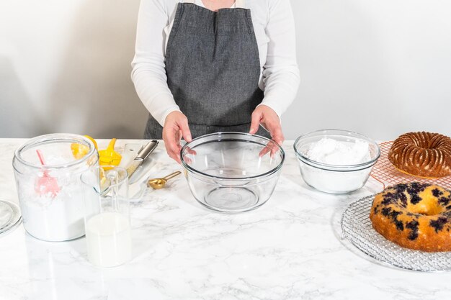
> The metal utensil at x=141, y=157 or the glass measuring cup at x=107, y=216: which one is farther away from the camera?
the metal utensil
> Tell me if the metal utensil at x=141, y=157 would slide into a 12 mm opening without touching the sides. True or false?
false
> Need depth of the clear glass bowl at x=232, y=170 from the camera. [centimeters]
approx. 209.0 cm
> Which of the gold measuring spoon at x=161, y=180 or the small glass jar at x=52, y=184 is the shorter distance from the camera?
the small glass jar
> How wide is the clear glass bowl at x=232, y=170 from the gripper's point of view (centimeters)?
approx. 24.2 cm
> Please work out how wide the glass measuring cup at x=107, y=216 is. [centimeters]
approx. 9.5 cm
